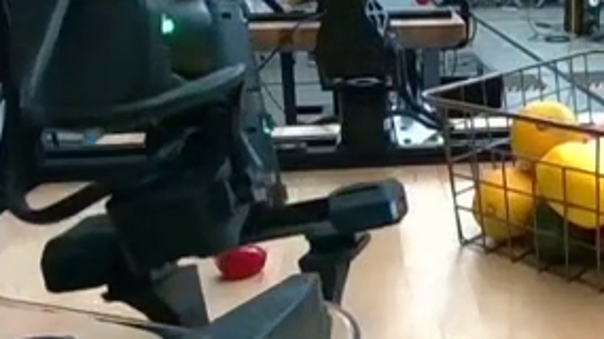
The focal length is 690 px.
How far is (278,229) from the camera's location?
36.5cm

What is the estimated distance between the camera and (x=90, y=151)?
82.3 cm

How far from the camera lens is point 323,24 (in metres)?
0.67

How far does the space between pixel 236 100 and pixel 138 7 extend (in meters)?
0.07

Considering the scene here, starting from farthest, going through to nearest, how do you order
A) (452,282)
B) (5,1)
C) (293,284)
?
(5,1) > (452,282) > (293,284)

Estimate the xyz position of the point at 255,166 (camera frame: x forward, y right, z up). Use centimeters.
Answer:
(34.6, -2.0, 0.1)

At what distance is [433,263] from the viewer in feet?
1.69

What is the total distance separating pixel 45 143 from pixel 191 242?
21.44 inches

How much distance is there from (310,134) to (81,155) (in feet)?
0.81

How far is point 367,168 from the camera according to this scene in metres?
0.75

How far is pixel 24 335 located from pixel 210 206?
238 mm

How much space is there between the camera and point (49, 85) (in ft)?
0.93

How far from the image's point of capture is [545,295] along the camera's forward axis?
0.45 metres

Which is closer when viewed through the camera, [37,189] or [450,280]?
[450,280]

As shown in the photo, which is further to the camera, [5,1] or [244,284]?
[5,1]

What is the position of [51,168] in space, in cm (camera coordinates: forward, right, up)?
(78.9, -25.3, 0.0)

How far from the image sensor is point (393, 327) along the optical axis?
43.8 cm

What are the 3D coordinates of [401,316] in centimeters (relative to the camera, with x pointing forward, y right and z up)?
(44.8, 6.6, -9.6)

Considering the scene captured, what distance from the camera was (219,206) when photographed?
0.999 ft

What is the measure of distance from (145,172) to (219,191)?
0.04 meters

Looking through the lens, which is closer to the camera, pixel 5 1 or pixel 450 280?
pixel 450 280

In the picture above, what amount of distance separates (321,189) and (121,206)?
1.316ft

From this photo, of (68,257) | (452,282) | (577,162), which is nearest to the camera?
(68,257)
